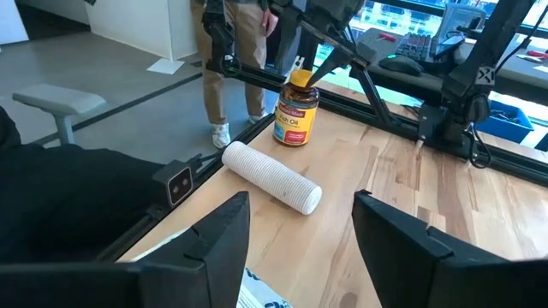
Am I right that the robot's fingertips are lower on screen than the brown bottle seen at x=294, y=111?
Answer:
Yes.
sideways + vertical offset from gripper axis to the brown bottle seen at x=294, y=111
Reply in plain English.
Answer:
The alignment correction needed for the brown bottle seen at x=294, y=111 in gripper coordinates is 0.017 meters right and 0.047 meters down.
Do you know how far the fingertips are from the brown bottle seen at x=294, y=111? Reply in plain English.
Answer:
Straight-line range from the fingertips to the brown bottle seen at x=294, y=111: 0.398 meters.
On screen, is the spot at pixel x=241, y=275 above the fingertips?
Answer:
No.
